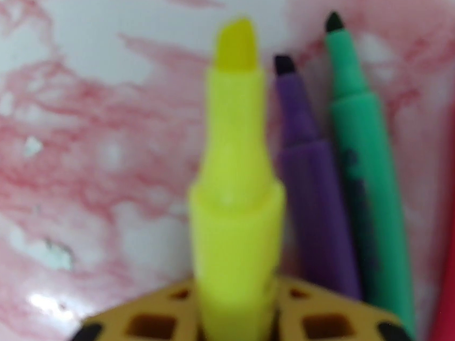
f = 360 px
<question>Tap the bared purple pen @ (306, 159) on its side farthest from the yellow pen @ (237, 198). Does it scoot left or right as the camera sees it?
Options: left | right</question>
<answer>left</answer>
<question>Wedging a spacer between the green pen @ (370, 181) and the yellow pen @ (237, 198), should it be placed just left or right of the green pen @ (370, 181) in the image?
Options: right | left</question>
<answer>left</answer>
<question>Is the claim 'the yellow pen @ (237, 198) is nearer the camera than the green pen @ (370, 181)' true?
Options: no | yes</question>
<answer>yes</answer>
